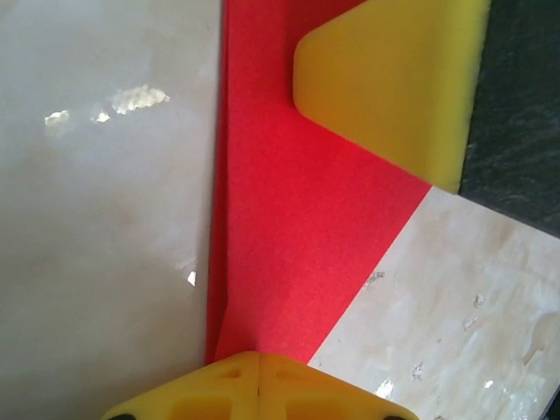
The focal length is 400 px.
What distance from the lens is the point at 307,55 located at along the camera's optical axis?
82 millimetres

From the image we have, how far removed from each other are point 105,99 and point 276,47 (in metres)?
0.037

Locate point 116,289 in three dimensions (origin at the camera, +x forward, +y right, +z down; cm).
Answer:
(7.0, -2.9, 1.4)

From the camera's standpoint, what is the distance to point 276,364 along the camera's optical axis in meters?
0.082

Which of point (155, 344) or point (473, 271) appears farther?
point (473, 271)

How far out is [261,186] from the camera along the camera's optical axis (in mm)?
87

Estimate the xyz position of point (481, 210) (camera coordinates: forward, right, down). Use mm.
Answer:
(160, 78, 0)

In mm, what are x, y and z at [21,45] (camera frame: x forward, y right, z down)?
(56, -37, -24)

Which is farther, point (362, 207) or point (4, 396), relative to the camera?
point (362, 207)

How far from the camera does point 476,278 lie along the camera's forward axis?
16.8cm

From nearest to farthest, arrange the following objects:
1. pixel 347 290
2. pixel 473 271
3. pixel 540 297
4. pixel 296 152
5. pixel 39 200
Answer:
pixel 39 200
pixel 296 152
pixel 347 290
pixel 473 271
pixel 540 297

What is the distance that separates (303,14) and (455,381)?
0.159 metres

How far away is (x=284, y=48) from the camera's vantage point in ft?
0.279

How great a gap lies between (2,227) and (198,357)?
0.046 metres

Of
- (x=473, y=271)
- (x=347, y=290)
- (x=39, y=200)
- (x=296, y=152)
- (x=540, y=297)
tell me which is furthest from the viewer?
(x=540, y=297)

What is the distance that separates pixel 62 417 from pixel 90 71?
59 millimetres

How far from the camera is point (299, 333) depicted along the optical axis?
0.102 m

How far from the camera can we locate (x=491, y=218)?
0.167 m

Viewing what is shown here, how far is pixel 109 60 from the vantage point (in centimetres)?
6.4

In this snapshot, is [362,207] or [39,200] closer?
[39,200]

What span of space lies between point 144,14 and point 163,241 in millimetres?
39

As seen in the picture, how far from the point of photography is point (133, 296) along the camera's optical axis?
0.072 meters

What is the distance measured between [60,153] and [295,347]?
0.071m
